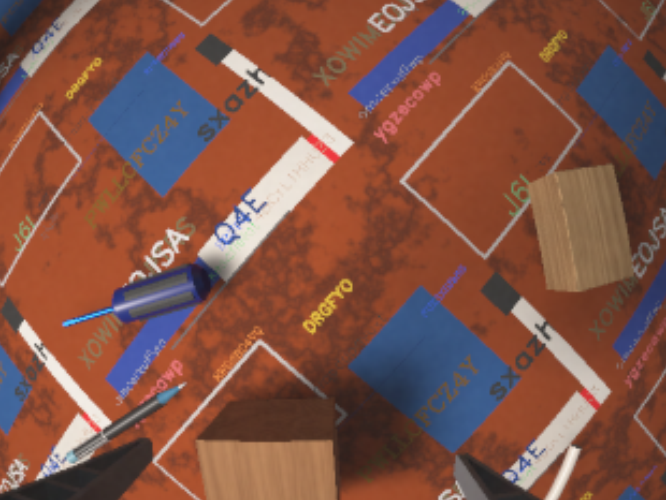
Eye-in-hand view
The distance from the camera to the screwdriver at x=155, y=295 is 16 centimetres.
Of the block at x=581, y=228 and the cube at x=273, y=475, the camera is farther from the block.
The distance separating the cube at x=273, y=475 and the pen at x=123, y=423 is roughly 9 centimetres.
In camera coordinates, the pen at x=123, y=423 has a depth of 17 centimetres.
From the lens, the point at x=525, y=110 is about 18 centimetres away.
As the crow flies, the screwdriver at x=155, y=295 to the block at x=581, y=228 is 18 centimetres.
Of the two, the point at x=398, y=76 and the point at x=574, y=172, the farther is the point at x=398, y=76.
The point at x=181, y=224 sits 18 centimetres from the camera.
